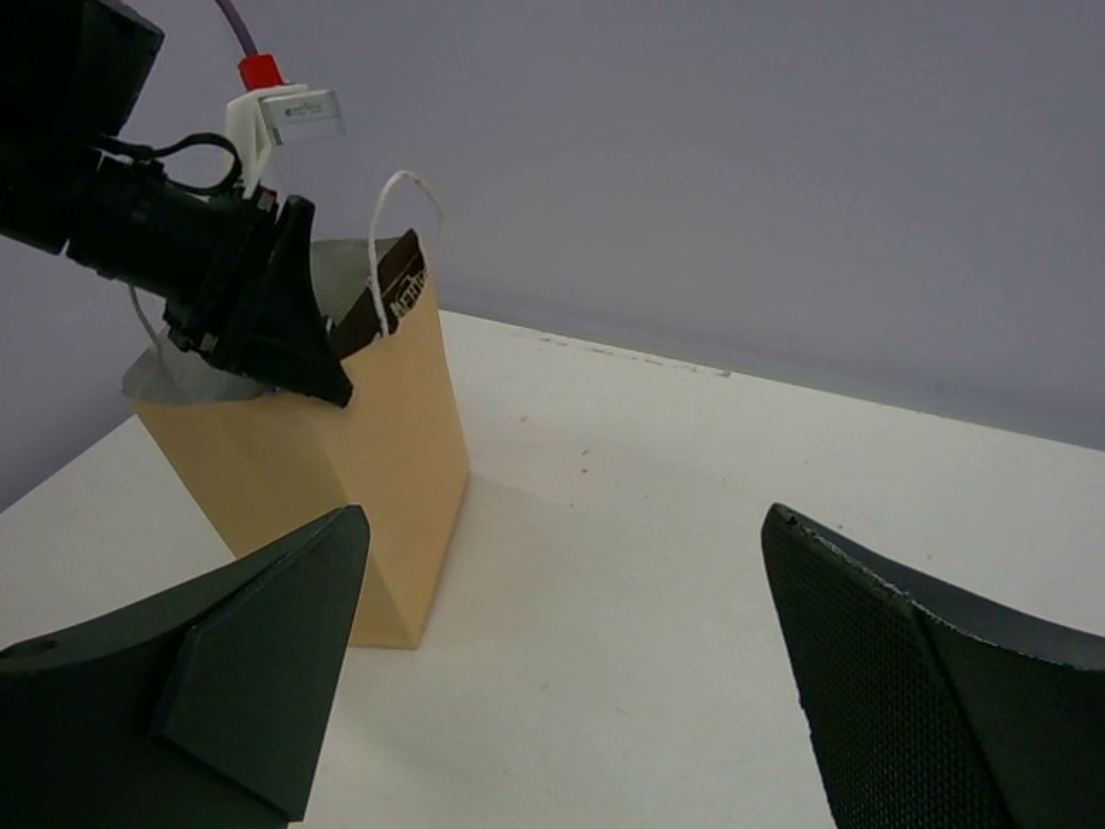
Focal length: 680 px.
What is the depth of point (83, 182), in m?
0.31
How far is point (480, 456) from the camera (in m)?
0.72
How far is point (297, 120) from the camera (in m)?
0.34
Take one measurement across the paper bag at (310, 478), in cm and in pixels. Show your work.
Actual size ≈ 21.5 cm
Edge pixels: (221, 535), (451, 391)
Size in pixels = √((451 − 221)² + (535 − 391)²) = 271 px
